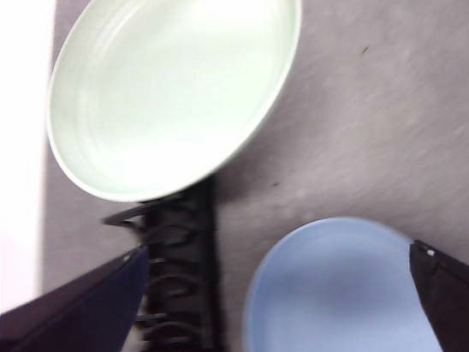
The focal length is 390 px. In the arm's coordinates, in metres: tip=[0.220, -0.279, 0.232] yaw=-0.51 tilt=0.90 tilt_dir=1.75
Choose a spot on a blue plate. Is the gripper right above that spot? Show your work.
Blue plate: pixel (337, 301)
Where the gripper would land: (461, 275)
Offset right in the image ~ -0.104 m
Offset up in the image ~ -0.019 m
Image right, in the arm's axes = (cos(yaw), sin(yaw)) = (cos(-0.51), sin(-0.51)) = (0.873, -0.488)
Image up, in the arm's axes = (-sin(yaw), cos(yaw)) = (0.488, 0.873)
Move = offset right * image right + offset up * image up = -0.104 * (0.873, -0.488) + (-0.019) * (0.488, 0.873) = (-0.100, 0.034) m
Goal = tip + move = (0.220, -0.279) + (-0.100, 0.034) = (0.120, -0.245) m
Distance to move = sqrt((-0.100)**2 + 0.034**2) = 0.106 m
Lined up (within 0.02 m)? 0.106 >= 0.02, so no
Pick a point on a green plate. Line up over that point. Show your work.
Green plate: pixel (171, 79)
Where the gripper would land: (461, 275)
Offset right in the image ~ -0.169 m
Offset up in the image ~ 0.163 m
Image right, in the arm's axes = (cos(yaw), sin(yaw)) = (cos(-0.51), sin(-0.51)) = (0.873, -0.488)
Image up, in the arm's axes = (-sin(yaw), cos(yaw)) = (0.488, 0.873)
Move = offset right * image right + offset up * image up = -0.169 * (0.873, -0.488) + 0.163 * (0.488, 0.873) = (-0.068, 0.225) m
Goal = tip + move = (0.220, -0.279) + (-0.068, 0.225) = (0.152, -0.054) m
Distance to move = sqrt((-0.068)**2 + 0.225**2) = 0.235 m
Lined up already (within 0.02 m)? 0.235 >= 0.02, so no
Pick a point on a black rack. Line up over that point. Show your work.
Black rack: pixel (175, 288)
Where the gripper would land: (461, 275)
Offset right in the image ~ -0.291 m
Offset up in the image ~ -0.005 m
Image right, in the arm's axes = (cos(yaw), sin(yaw)) = (cos(-0.51), sin(-0.51)) = (0.873, -0.488)
Image up, in the arm's axes = (-sin(yaw), cos(yaw)) = (0.488, 0.873)
Move = offset right * image right + offset up * image up = -0.291 * (0.873, -0.488) + (-0.005) * (0.488, 0.873) = (-0.256, 0.138) m
Goal = tip + move = (0.220, -0.279) + (-0.256, 0.138) = (-0.036, -0.141) m
Distance to move = sqrt((-0.256)**2 + 0.138**2) = 0.291 m
Lined up already (within 0.02 m)? 0.291 >= 0.02, so no
